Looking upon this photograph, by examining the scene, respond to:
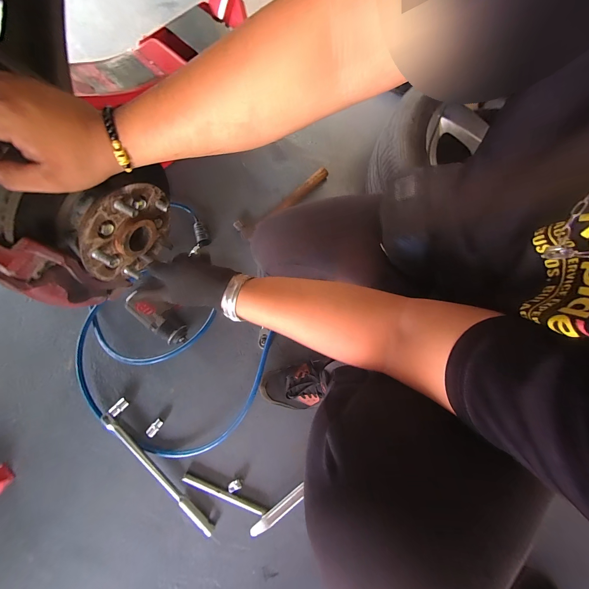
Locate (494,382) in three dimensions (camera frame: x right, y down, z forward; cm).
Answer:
(13.4, 5.9, 17.2)

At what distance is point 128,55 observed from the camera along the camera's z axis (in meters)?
0.681

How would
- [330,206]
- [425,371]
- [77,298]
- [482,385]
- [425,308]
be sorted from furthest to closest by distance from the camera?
[330,206]
[77,298]
[425,308]
[425,371]
[482,385]

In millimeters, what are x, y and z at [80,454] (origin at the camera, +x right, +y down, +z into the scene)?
(-498, 374, 599)

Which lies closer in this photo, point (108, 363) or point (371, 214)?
point (371, 214)

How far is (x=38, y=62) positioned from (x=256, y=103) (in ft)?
1.947

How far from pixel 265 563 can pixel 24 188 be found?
0.778m

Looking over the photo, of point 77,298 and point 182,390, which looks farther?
point 182,390

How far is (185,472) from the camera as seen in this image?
0.590 metres

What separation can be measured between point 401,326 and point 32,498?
86.5cm

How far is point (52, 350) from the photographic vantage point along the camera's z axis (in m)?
0.656

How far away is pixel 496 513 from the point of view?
0.210m

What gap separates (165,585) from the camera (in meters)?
0.534

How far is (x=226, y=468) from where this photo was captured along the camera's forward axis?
0.606 meters

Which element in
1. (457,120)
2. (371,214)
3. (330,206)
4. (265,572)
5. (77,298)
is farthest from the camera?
(457,120)

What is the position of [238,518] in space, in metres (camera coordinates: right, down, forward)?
(-0.125, 0.498, 0.571)

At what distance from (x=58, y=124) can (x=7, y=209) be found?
10.8 cm

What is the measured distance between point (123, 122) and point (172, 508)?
0.748m

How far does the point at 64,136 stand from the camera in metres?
0.227

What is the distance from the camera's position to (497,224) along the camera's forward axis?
0.239m

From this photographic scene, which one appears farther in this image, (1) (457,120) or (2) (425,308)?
(1) (457,120)

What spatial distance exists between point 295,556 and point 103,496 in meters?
0.446

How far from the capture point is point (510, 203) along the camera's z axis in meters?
0.221
